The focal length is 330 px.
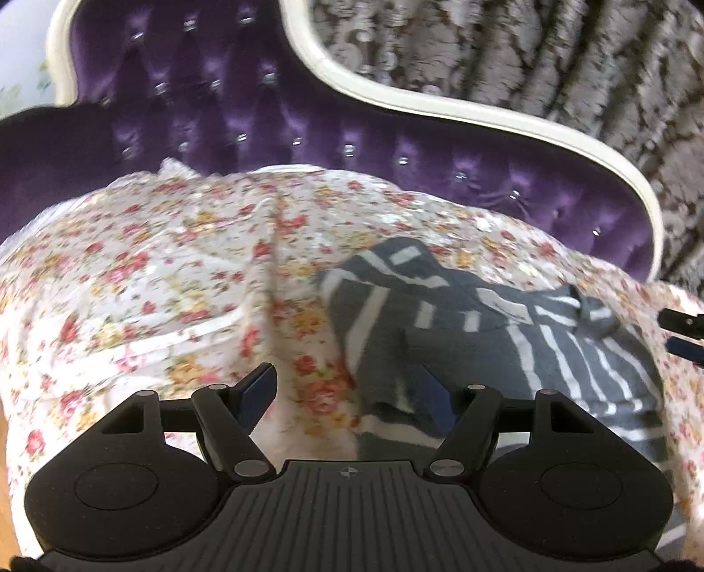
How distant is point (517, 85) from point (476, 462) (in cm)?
57.5

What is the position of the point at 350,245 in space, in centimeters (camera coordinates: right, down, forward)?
(-0.2, -4.4, 35.4)

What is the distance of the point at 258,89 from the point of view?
1.505 feet

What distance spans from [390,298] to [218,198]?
275mm

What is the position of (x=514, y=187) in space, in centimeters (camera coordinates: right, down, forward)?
(25.8, -15.7, 46.6)

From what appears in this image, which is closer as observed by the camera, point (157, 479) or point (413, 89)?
point (157, 479)

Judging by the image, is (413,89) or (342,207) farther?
(413,89)

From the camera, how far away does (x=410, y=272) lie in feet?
1.01

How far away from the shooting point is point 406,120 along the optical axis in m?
0.48

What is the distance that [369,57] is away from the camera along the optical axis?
46.4 cm

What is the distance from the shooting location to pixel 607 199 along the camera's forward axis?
0.43 m

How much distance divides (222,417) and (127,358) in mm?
180

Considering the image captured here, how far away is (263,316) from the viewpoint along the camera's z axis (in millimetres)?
230

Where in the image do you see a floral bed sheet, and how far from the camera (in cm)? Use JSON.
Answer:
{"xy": [143, 283], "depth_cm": 25.7}

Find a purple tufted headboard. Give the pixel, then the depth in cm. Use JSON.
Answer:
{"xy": [272, 118], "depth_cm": 48.5}

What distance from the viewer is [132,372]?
194 millimetres

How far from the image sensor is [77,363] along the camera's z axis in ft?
0.61

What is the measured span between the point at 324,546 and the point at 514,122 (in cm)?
57.0

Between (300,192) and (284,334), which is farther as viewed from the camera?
(300,192)
